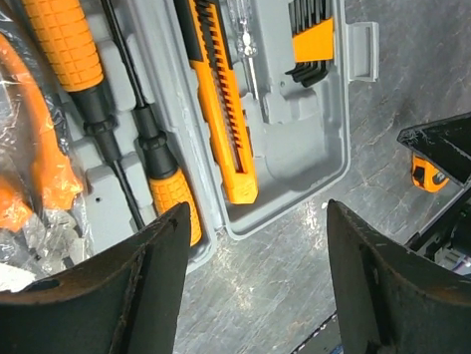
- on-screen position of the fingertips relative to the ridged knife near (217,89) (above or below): Below.
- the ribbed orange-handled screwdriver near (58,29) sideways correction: Left: 85 mm.
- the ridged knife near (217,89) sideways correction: Left: 24 mm.
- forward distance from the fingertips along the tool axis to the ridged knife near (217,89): 99 mm.
